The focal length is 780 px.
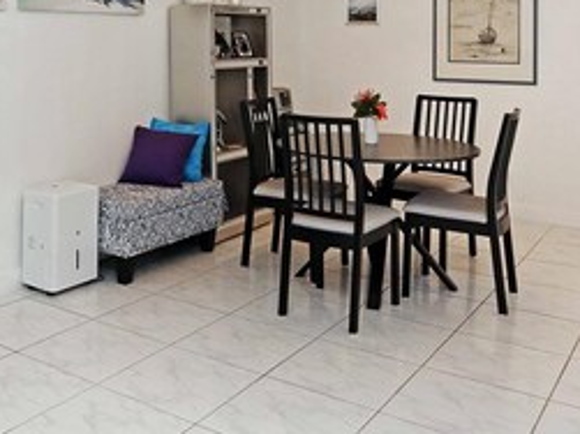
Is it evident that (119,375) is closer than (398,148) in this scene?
Yes

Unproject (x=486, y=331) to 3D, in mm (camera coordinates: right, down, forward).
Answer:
(878, 513, 3815)

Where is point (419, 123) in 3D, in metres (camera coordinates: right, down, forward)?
(0.85, -0.64, 5.40)

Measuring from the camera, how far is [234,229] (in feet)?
17.4

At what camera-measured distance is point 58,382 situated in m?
3.00

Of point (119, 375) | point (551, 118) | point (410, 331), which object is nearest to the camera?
point (119, 375)

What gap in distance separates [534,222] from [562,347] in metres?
2.55

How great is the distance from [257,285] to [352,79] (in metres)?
2.80

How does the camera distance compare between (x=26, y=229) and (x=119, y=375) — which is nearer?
(x=119, y=375)

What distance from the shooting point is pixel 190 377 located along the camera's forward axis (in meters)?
3.12

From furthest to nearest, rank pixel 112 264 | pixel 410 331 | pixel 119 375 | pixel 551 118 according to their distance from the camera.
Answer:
pixel 551 118 → pixel 112 264 → pixel 410 331 → pixel 119 375

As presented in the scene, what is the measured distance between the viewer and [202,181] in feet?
15.9

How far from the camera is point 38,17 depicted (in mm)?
4009

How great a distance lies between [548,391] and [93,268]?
7.55ft

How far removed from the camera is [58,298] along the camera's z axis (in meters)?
3.98

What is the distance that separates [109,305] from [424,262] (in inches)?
74.2

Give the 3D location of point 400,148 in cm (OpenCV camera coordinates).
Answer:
(57, -37, 423)

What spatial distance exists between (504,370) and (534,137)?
309cm

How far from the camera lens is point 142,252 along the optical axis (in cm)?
431

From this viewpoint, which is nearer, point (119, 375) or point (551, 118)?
point (119, 375)

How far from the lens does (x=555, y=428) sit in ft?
9.54

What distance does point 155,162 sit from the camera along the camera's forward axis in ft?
15.2

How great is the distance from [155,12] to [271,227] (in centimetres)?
175
